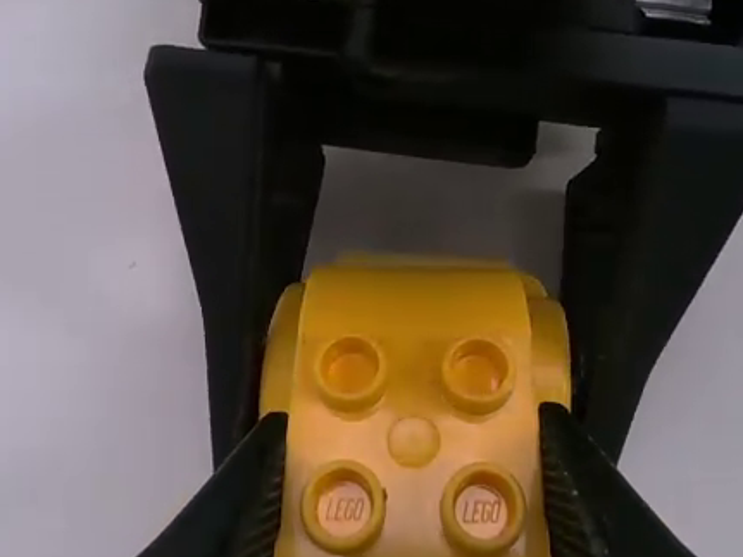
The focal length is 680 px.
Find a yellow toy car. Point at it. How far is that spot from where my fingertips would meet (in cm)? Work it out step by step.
Where the fingertips would meet: at (413, 447), depth ≈ 9.5 cm
Yellow toy car: at (411, 471), depth ≈ 8.1 cm
Forward = object depth − fingertip depth = 8.1 − 9.5 = -1.4 cm
Right of the fingertips ≈ 0.0 cm
Down from the fingertips ≈ -0.2 cm
Total distance = √(forward² + right² + down²) = √((-1.4)² + 0.0² + (-0.2)²) = 1.4 cm
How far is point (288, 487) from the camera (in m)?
0.081
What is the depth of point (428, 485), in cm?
8.1
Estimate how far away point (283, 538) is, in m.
0.078
